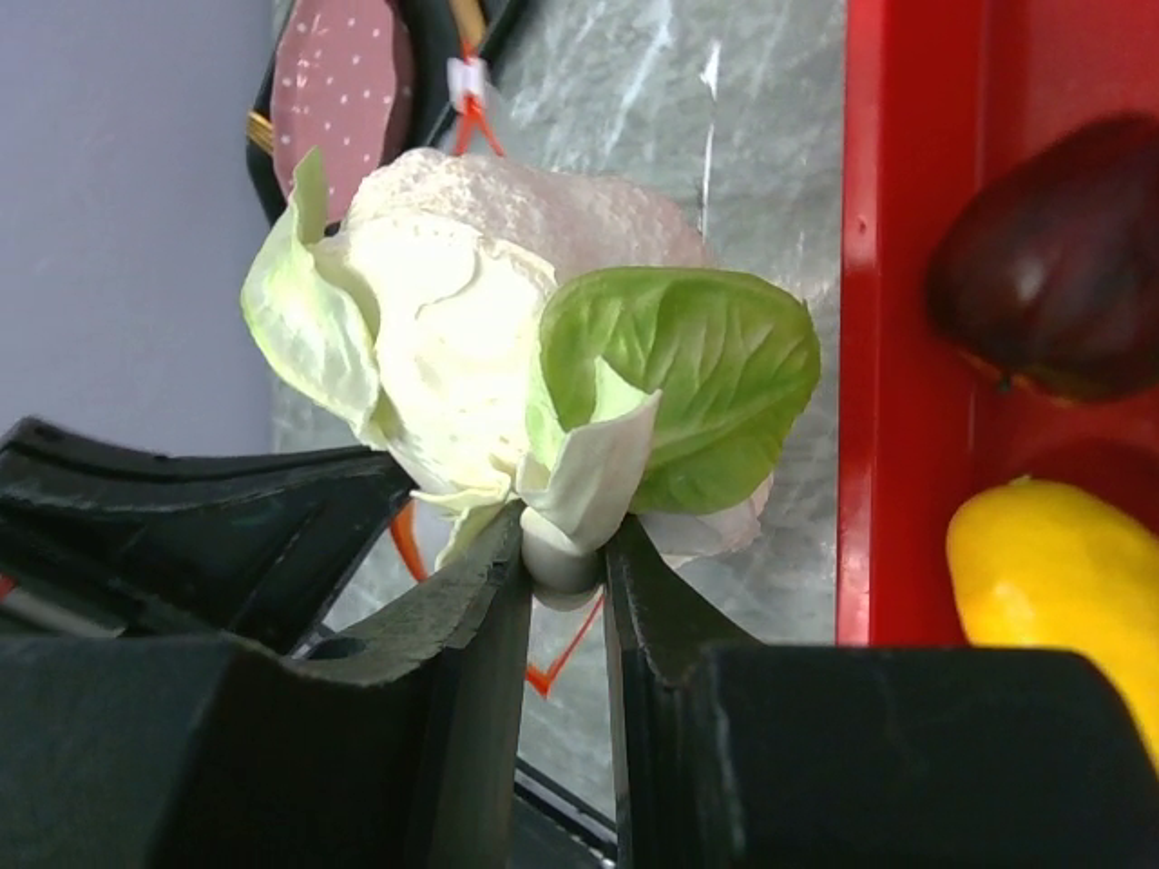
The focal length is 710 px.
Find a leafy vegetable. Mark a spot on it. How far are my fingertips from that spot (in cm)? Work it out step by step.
Where the fingertips would meet: pixel (567, 519), depth ≈ 14.9 cm
Leafy vegetable: pixel (718, 339), depth ≈ 12.5 cm
Forward = object depth − fingertip depth = 12.5 − 14.9 = -2.4 cm
Right of the fingertips ≈ 2.7 cm
Down from the fingertips ≈ -3.4 cm
Distance = √(forward² + right² + down²) = √((-2.4)² + 2.7² + (-3.4)²) = 5.0 cm
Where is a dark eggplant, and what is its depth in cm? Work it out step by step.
Location: (1044, 272)
Opposite edges: (1042, 152), (1042, 390)
Apparent span = 390 − 152 = 238 px
True span ≈ 6.8 cm
Distance from the camera = focal length × true span ÷ apparent span = 710 × 6.8 ÷ 238 = 20.3 cm
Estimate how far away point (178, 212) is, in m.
0.658
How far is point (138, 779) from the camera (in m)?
0.030
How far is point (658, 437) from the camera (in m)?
0.123
